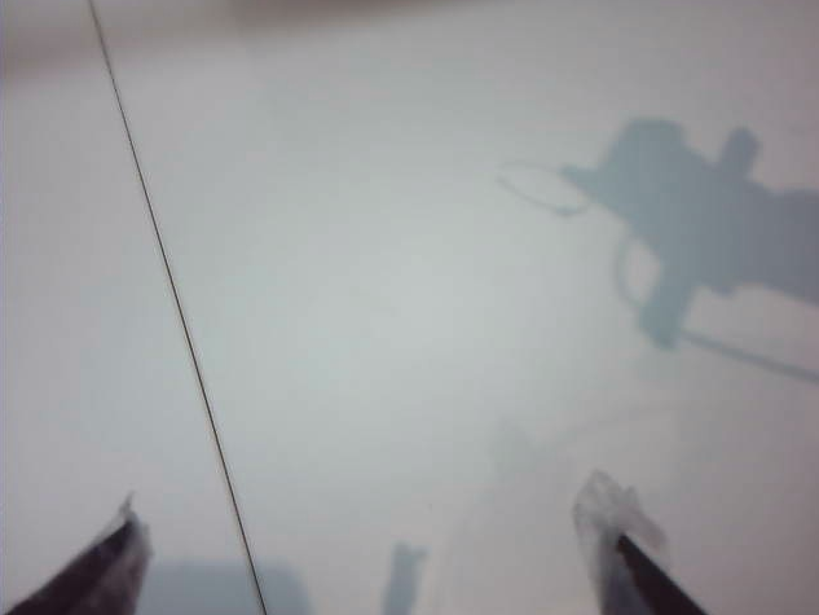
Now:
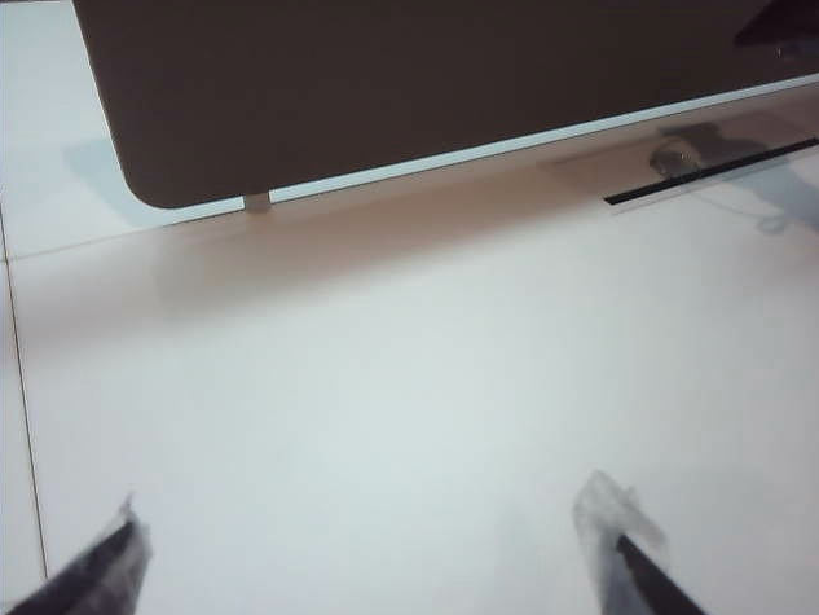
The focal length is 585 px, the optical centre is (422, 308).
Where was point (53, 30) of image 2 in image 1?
out of view
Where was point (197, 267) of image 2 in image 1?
out of view
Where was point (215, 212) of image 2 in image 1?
out of view
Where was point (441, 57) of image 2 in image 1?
out of view
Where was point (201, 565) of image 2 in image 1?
[287, 241]
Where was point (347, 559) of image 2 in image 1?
[412, 249]
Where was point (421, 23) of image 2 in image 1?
out of view
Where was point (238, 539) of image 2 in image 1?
[318, 225]
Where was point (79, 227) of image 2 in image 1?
out of view
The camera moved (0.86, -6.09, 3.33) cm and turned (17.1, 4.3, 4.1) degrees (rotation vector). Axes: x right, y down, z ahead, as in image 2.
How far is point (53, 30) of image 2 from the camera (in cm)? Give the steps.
In image 1: out of view, so can't triangulate
Depth by eye ~ 86.5 cm
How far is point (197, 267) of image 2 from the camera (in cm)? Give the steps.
In image 1: out of view, so can't triangulate
Depth by eye ~ 47.9 cm
